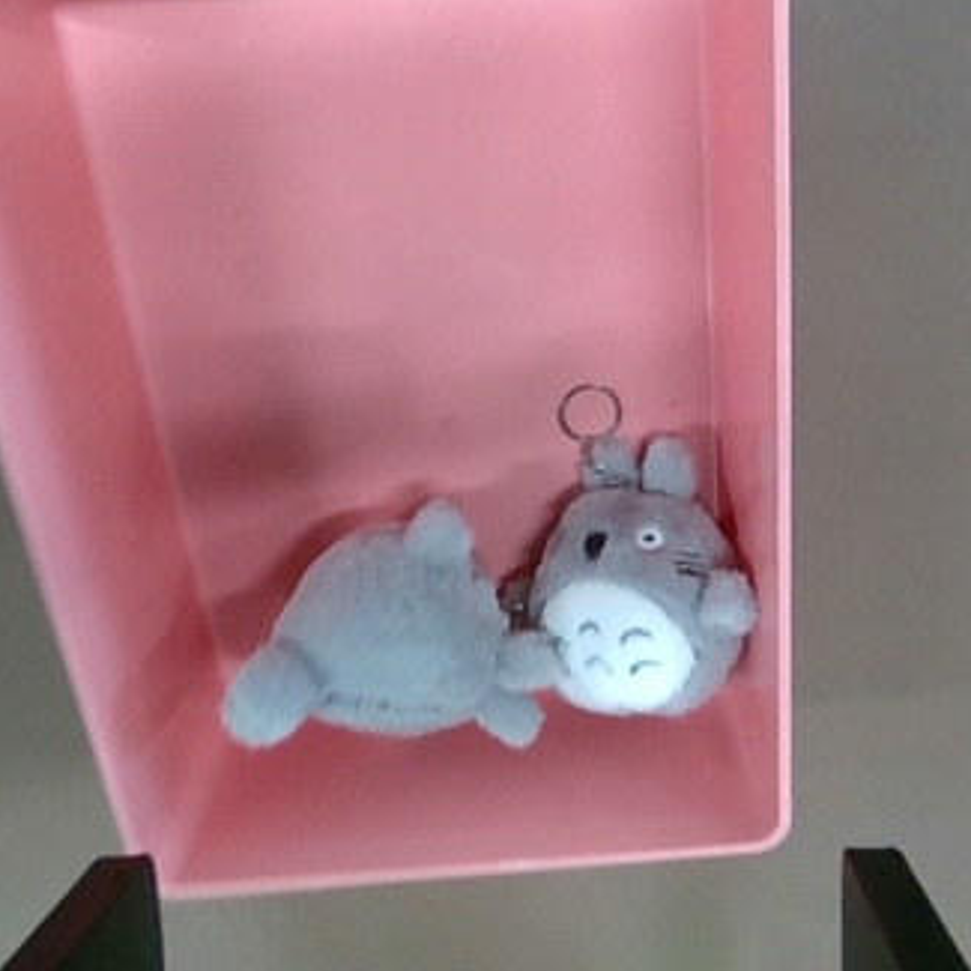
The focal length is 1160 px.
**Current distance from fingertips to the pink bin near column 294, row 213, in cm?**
30.4 cm

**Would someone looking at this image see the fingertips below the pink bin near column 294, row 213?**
yes

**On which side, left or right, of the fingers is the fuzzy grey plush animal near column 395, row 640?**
left

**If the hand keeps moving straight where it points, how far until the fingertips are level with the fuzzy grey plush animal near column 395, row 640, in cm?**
24.9 cm

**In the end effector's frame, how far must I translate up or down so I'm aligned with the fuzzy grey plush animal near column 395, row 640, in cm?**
3.8 cm down

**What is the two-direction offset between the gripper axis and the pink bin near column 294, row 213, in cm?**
8.8 cm left / 11.5 cm up

